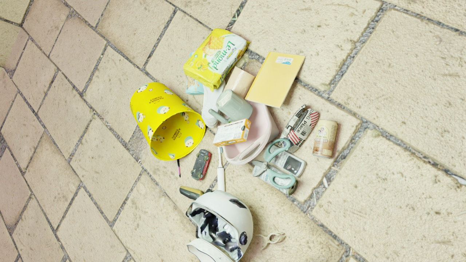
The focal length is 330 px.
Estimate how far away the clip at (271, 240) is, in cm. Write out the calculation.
Endpoints: (261, 250), (285, 233)
True size ≈ 9.5 cm
Apparent size = √((285 − 261)² + (250 − 233)²) = 29 px
Distance = focal length × true size ÷ apparent size = 330 × 9.5 ÷ 29 = 108.1 cm
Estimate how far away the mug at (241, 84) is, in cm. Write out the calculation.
Endpoints: (236, 66), (224, 91)
True size ≈ 10.0 cm
Apparent size = √((236 − 224)² + (91 − 66)²) = 28 px
Distance = focal length × true size ÷ apparent size = 330 × 10.0 ÷ 28 = 117.9 cm
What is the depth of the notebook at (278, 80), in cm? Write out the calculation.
Endpoints: (287, 53), (262, 103)
True size ≈ 19.3 cm
Apparent size = √((287 − 262)² + (103 − 53)²) = 56 px
Distance = focal length × true size ÷ apparent size = 330 × 19.3 ÷ 56 = 113.7 cm
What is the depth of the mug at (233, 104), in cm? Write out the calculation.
Endpoints: (219, 96), (248, 118)
True size ≈ 12.9 cm
Apparent size = √((248 − 219)² + (118 − 96)²) = 36 px
Distance = focal length × true size ÷ apparent size = 330 × 12.9 ÷ 36 = 118.2 cm
